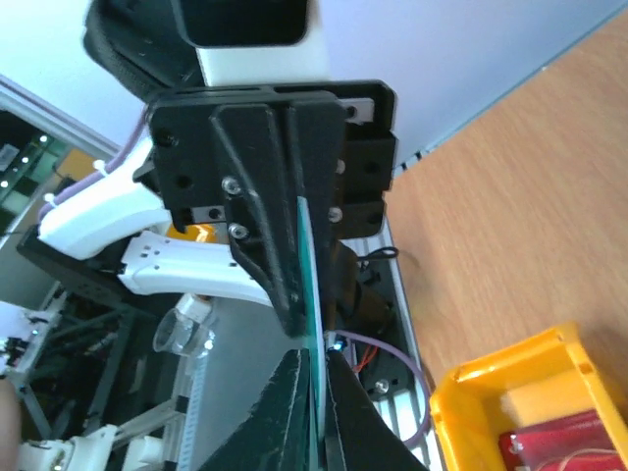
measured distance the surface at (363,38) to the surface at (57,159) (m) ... 0.64
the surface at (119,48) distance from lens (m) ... 0.19
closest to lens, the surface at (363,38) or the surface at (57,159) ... surface at (363,38)
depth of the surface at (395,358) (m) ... 0.44
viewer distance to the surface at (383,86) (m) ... 0.16
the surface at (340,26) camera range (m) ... 0.53
